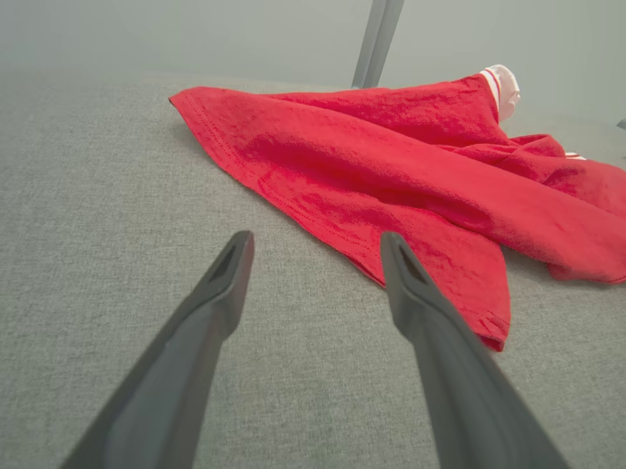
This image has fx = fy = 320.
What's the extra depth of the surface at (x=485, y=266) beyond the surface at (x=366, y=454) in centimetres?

approximately 6.0 cm

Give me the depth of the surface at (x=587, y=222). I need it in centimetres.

approximately 22.4 cm

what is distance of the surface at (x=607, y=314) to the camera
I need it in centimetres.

approximately 21.4 cm

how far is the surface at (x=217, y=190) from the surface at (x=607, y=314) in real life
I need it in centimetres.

approximately 28.3 cm

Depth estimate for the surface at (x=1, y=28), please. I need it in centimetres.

approximately 48.5 cm

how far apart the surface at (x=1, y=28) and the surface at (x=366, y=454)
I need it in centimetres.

approximately 79.0 cm

